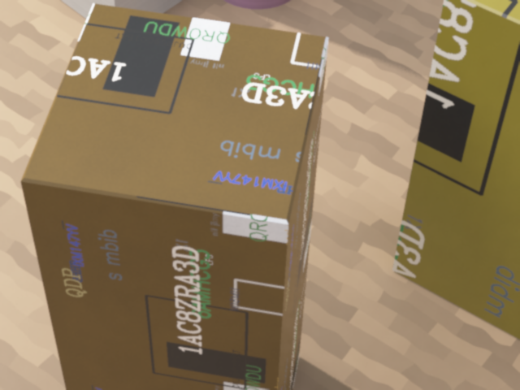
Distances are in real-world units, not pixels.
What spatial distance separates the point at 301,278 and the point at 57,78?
236 millimetres

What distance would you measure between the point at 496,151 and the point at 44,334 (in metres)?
0.21

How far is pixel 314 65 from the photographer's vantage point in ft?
1.14

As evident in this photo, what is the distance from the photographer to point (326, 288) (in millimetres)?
526

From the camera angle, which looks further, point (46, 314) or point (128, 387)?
point (46, 314)

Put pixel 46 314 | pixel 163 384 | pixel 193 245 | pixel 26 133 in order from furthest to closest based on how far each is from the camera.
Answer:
pixel 26 133
pixel 46 314
pixel 163 384
pixel 193 245

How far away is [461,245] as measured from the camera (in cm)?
49.0

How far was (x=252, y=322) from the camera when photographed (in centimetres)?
35.2

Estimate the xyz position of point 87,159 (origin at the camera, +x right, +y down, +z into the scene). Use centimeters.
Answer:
(-4.8, -1.0, 32.3)

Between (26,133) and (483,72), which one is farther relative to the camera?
(26,133)

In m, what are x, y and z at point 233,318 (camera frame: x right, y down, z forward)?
(-0.008, 0.037, 0.352)

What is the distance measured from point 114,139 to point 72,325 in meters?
0.07

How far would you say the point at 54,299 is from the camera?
36.3 cm

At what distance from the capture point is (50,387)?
491 millimetres

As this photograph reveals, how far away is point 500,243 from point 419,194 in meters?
0.04

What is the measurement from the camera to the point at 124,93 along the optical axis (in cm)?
33.9

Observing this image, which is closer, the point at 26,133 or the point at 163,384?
the point at 163,384

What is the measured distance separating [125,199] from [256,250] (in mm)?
39

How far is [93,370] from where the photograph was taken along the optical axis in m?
0.39

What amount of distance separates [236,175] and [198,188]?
1.1 centimetres

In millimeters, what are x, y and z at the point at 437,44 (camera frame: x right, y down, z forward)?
(64, -54, 421)

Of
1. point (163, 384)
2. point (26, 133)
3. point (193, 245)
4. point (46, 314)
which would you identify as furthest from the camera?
point (26, 133)

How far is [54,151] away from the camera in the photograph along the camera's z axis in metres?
0.32
